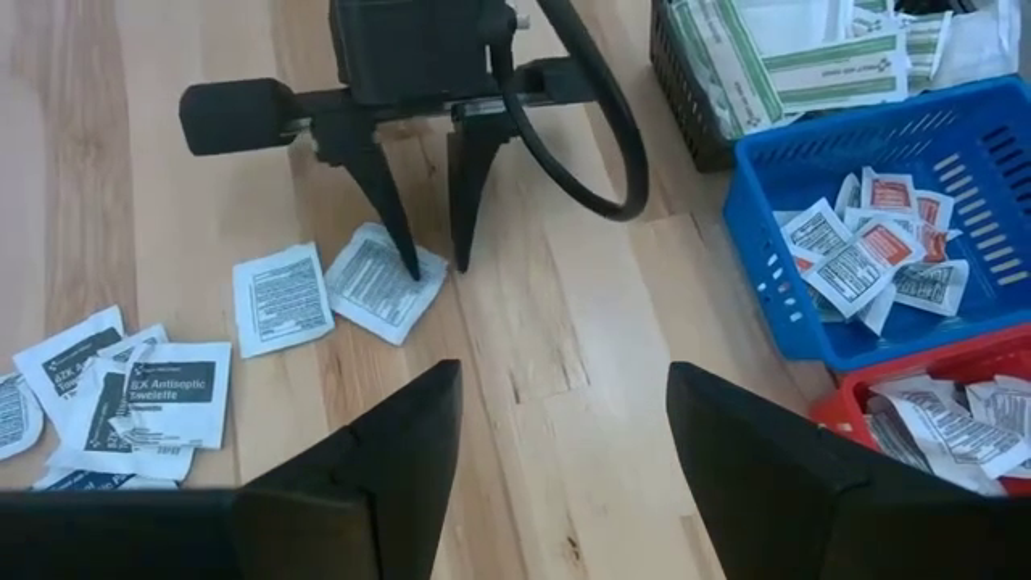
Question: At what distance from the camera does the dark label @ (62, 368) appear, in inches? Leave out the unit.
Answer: 10.1

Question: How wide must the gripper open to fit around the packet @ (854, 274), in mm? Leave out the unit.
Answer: 27

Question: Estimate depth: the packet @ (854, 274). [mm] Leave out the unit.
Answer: 264

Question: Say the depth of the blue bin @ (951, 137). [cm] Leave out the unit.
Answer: 27.9

